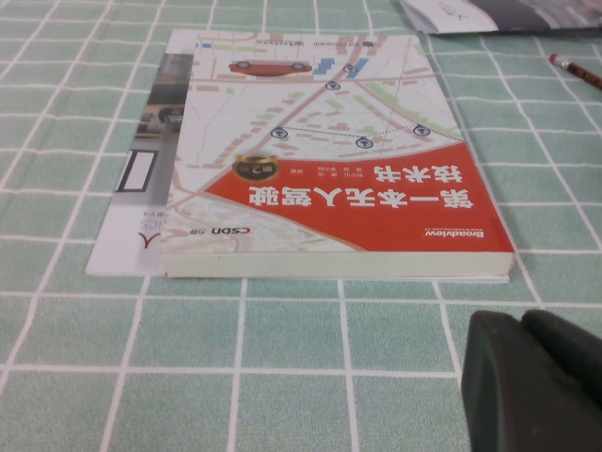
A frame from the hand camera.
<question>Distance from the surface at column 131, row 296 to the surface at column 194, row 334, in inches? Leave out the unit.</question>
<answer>1.7</answer>
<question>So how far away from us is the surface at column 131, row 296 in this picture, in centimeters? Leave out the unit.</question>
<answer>29.3</answer>
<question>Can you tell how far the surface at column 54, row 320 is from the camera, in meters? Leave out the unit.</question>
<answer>0.283</answer>
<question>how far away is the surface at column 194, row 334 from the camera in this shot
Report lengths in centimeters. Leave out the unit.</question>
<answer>27.4</answer>
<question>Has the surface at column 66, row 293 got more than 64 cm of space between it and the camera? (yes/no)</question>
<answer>no</answer>
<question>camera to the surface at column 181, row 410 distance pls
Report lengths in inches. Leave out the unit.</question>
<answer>9.6</answer>
